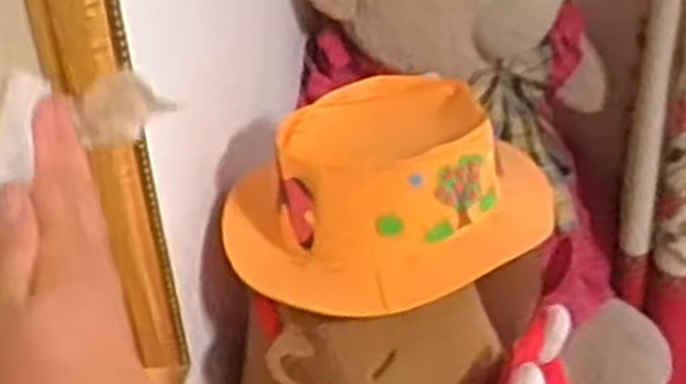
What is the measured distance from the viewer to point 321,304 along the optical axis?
0.674m

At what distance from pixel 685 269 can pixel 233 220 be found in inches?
19.84

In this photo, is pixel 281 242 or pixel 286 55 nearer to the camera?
pixel 281 242

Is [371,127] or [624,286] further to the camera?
[624,286]

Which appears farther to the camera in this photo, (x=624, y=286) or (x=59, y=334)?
(x=624, y=286)

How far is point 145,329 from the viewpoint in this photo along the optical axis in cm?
61.7

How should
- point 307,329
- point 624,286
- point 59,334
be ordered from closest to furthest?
point 59,334 → point 307,329 → point 624,286

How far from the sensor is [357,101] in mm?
740

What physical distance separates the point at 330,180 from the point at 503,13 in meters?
0.304

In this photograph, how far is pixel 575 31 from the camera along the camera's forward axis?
1.005 metres

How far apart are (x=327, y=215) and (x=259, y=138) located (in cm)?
10.9

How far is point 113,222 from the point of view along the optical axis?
57.5 cm

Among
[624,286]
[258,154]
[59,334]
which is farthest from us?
[624,286]

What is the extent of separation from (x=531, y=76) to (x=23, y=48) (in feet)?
1.944

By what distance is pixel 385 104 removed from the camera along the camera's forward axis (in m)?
0.731

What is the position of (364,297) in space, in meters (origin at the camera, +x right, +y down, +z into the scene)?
(0.013, 0.064, 0.661)

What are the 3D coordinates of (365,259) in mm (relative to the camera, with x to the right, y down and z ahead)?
(14, 42, 669)

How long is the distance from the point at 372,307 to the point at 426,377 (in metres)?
0.067

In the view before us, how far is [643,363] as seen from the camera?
101.3 centimetres

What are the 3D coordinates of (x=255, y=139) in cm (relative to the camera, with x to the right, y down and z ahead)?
(-6.1, -3.6, 76.3)

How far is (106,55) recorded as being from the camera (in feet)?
1.695

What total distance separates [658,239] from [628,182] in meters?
0.063

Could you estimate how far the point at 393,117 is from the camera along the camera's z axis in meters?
0.715
